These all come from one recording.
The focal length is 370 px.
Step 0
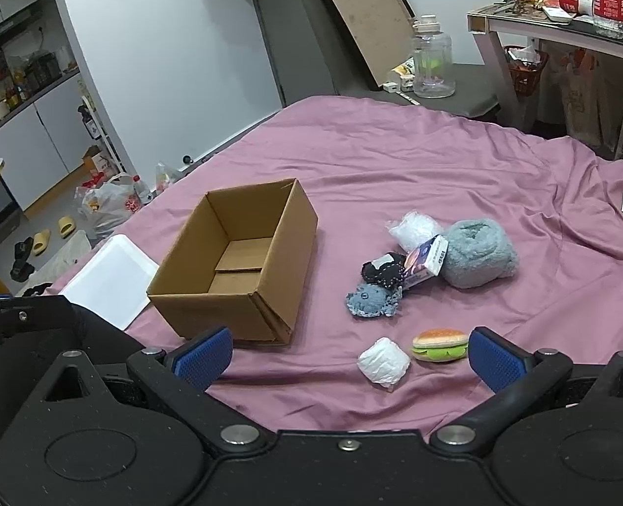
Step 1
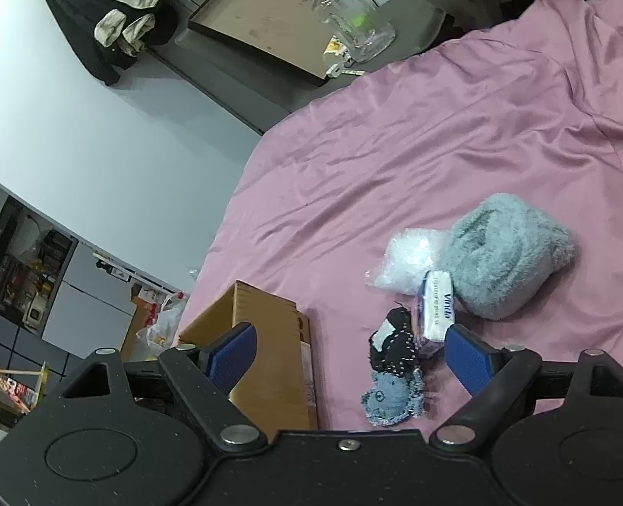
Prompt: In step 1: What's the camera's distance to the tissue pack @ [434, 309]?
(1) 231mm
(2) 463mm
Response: (1) 231mm

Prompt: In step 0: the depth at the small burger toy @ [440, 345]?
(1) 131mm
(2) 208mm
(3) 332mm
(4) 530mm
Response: (3) 332mm

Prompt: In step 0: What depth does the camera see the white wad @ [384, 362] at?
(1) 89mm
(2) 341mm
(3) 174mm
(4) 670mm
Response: (2) 341mm

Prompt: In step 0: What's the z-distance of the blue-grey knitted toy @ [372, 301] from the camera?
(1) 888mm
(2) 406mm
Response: (2) 406mm

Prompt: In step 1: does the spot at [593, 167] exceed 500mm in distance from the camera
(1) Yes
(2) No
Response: (2) No

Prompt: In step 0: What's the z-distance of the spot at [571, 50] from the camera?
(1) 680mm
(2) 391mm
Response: (1) 680mm

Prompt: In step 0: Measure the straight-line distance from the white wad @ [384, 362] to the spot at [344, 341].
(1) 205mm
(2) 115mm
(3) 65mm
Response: (3) 65mm

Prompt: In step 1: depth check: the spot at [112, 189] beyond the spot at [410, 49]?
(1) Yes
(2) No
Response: (1) Yes

